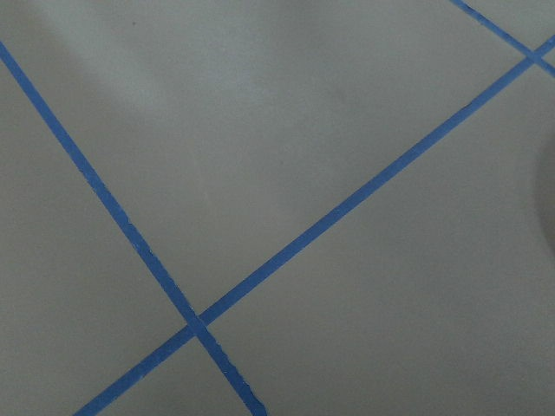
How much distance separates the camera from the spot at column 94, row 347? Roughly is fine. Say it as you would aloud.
Two hundred ninety-eight millimetres
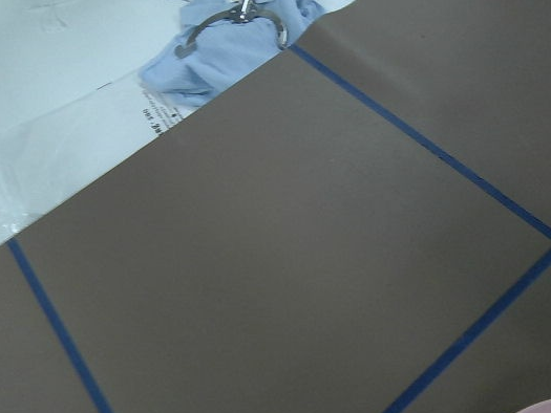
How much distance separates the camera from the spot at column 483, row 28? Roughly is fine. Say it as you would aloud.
Five hundred forty millimetres
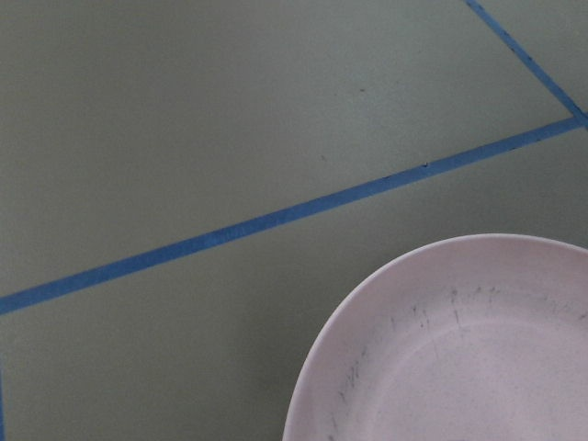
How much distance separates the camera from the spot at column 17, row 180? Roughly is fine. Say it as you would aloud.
Two hundred fifty-four millimetres
